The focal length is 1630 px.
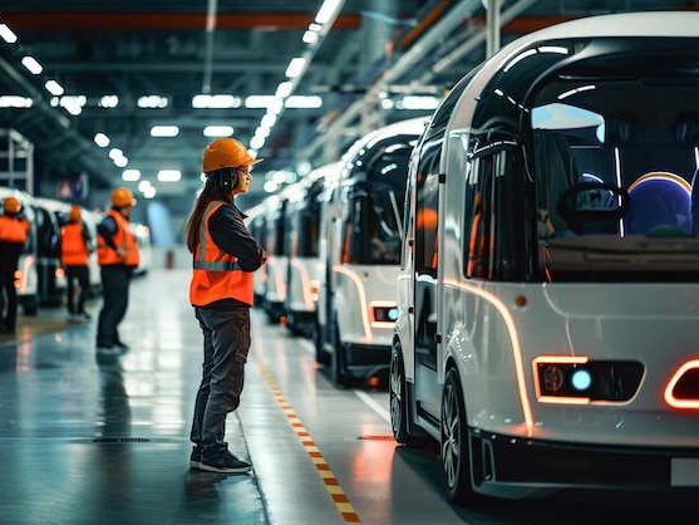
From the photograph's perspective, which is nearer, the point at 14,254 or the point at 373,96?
the point at 14,254

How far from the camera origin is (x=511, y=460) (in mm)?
7828

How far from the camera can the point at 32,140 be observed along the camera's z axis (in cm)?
5285

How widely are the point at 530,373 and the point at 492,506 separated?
1280 mm

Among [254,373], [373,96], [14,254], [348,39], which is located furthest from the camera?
[348,39]

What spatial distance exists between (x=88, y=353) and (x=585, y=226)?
48.4 feet

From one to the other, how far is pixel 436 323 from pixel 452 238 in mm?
810

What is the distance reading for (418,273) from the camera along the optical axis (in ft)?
34.4

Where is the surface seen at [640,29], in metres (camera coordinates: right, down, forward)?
(1.48, -1.19, 8.31)

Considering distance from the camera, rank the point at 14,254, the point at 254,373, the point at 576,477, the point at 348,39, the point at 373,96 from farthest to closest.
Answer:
the point at 348,39, the point at 373,96, the point at 14,254, the point at 254,373, the point at 576,477

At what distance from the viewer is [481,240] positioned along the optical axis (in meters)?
8.29

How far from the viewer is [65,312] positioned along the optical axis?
3766cm

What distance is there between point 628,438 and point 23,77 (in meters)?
31.2

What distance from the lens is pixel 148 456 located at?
1097 cm

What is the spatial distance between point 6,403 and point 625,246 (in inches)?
325

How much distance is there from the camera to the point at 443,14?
28.1 meters

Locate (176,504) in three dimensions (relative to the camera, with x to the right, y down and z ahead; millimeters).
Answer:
(-945, 1318, 8883)

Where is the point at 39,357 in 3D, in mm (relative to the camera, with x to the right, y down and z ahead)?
(-4043, 1236, 21215)

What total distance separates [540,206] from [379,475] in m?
2.70

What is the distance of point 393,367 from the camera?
464 inches

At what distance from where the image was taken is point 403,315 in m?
11.3

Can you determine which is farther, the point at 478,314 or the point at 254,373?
the point at 254,373

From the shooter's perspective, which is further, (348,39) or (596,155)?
(348,39)
